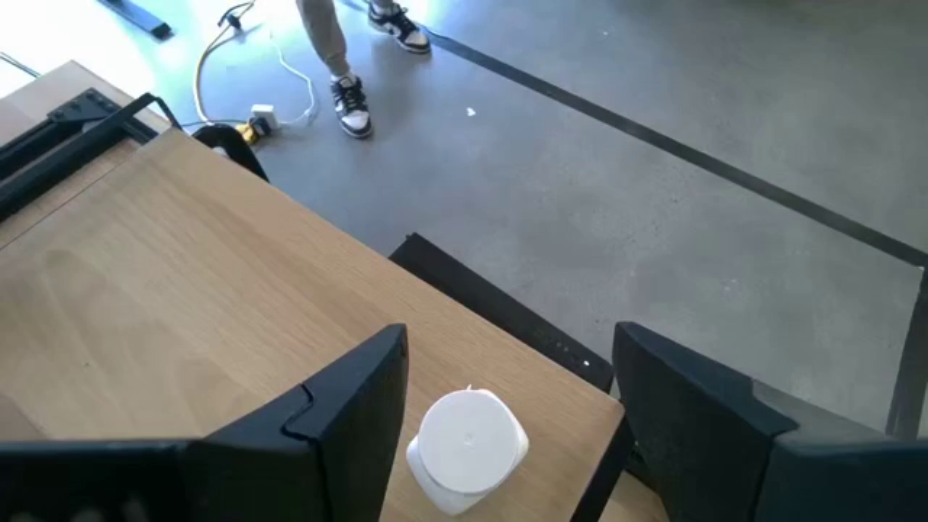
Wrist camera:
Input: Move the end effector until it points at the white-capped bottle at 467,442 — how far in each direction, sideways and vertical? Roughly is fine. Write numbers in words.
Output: one centimetre left, seven centimetres down
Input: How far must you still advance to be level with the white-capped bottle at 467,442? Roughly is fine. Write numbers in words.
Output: five centimetres
